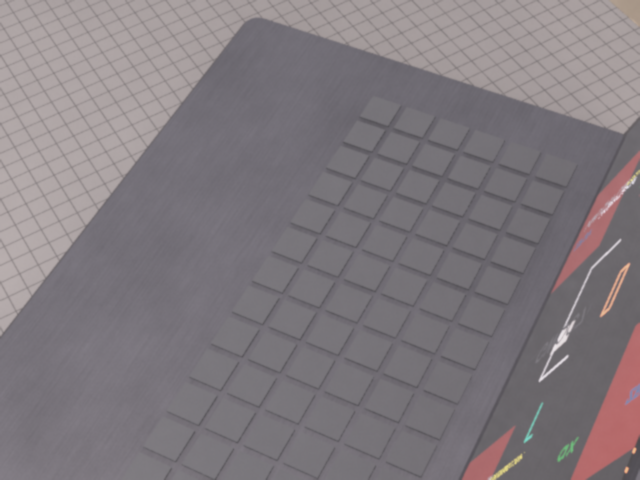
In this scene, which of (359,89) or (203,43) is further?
(203,43)

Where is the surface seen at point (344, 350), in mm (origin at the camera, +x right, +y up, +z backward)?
(11, -49, -547)

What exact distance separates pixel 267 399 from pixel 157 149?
0.519ft

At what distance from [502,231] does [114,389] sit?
0.637 ft

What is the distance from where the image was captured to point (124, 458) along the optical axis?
0.519 meters

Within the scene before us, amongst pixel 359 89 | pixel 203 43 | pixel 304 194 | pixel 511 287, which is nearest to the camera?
pixel 511 287

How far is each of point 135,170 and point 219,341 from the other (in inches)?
4.47

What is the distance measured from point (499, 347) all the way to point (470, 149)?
116mm

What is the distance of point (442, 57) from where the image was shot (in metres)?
0.673

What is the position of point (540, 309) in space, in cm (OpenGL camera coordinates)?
(9.9, -3.1, -55.5)

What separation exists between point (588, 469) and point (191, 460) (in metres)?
0.218

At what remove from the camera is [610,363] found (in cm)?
38.5

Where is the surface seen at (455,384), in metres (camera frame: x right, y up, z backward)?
(0.058, -0.062, -0.533)

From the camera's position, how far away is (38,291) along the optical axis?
0.574 m

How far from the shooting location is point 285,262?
577mm

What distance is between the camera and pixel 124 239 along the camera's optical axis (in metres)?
0.590

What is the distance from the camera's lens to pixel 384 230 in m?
0.586

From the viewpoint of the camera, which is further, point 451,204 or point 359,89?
point 359,89

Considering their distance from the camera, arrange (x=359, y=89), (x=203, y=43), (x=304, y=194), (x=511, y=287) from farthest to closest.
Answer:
(x=203, y=43) → (x=359, y=89) → (x=304, y=194) → (x=511, y=287)

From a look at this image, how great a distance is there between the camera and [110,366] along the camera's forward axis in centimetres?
54.7

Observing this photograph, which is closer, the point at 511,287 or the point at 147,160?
the point at 511,287

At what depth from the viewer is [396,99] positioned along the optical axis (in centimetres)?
63.9

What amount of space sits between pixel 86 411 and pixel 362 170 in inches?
7.09
